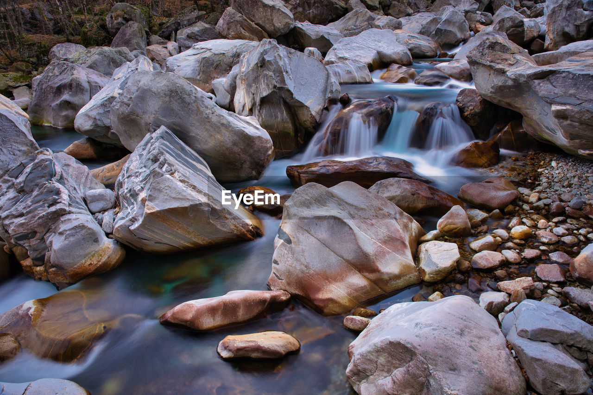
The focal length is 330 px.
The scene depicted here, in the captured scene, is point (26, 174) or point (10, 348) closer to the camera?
point (10, 348)

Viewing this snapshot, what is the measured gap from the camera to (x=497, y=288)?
3217 mm

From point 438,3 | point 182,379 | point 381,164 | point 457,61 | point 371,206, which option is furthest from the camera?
point 438,3

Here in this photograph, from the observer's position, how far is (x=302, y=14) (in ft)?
63.4

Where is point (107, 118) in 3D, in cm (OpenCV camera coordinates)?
(-400, -168, 690)

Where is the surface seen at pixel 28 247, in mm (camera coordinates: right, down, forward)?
(-3138, 579, 3807)

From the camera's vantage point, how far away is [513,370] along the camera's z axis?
2.06 m

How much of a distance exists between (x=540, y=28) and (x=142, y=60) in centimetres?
1211

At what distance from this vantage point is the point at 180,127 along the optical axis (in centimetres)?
515

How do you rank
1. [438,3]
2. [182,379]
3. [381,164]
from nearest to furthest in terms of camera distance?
[182,379] < [381,164] < [438,3]

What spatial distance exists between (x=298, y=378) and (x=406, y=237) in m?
1.93

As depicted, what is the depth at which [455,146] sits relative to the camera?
6.63 m

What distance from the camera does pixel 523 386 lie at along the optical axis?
204cm

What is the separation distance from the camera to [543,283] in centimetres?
318

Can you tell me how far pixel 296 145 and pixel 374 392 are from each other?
5567 mm

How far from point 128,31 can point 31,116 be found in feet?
30.4

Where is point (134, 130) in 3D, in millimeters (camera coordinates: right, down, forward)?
(-2729, -1132, 5488)

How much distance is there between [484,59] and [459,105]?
1465 millimetres

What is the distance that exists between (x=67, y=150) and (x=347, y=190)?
6791mm

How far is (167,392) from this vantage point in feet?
8.37

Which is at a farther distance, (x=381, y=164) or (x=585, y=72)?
(x=381, y=164)

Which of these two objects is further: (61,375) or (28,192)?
(28,192)

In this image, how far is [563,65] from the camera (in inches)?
172
